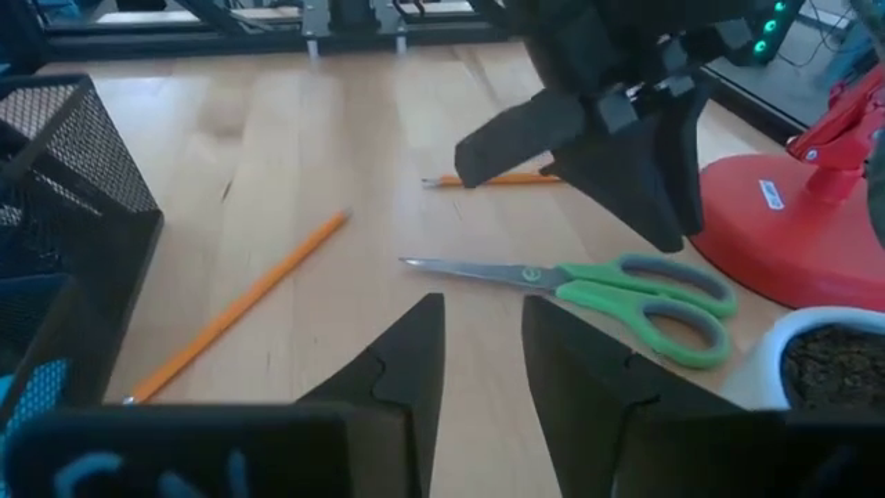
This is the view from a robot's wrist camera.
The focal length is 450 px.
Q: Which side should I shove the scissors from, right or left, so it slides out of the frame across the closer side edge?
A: left
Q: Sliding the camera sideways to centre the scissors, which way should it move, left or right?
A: right
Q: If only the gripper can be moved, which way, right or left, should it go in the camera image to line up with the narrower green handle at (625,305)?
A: right
